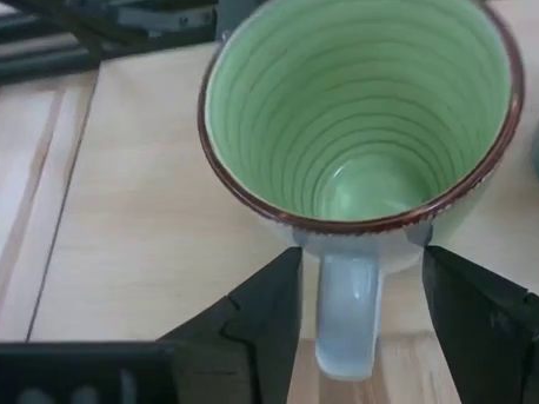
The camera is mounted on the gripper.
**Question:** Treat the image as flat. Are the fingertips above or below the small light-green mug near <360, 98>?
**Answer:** The fingertips appear below the small light-green mug near <360, 98> in the image.

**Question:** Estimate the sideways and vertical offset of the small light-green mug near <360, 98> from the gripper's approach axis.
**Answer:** Shift 0.2 centimeters to the right and 3.9 centimeters up.

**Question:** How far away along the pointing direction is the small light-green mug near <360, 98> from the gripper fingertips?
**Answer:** 5.0 centimeters more.

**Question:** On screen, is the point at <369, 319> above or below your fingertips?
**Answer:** In the camera image, the point at <369, 319> is below the fingertips.

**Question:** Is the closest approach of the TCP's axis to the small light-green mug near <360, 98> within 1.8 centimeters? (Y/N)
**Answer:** N

